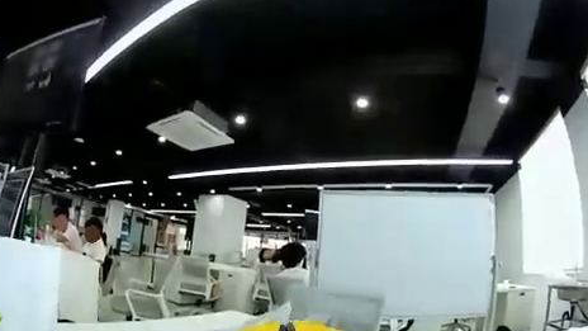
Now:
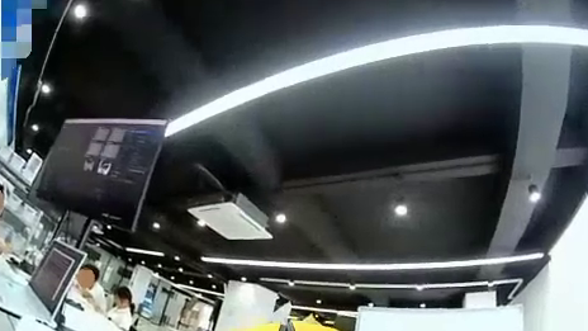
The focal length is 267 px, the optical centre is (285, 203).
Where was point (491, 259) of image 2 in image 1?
[459, 159]
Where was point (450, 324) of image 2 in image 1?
[419, 211]
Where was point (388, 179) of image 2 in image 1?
[349, 74]
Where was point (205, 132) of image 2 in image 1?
[157, 41]
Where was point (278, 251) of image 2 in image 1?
[242, 157]
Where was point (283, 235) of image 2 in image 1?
[244, 138]
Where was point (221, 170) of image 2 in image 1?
[175, 80]
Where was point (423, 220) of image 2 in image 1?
[389, 116]
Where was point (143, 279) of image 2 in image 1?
[117, 213]
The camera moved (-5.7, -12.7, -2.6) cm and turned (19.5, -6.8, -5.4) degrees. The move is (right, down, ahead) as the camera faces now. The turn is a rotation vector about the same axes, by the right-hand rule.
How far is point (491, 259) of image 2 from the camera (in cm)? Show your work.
Match in image 1: (459, 159)
Lens distortion: too large to triangulate
Estimated depth ≈ 320.7 cm
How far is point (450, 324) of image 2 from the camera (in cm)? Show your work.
Match in image 1: (419, 211)
Lens distortion: too large to triangulate
Estimated depth ≈ 101.1 cm
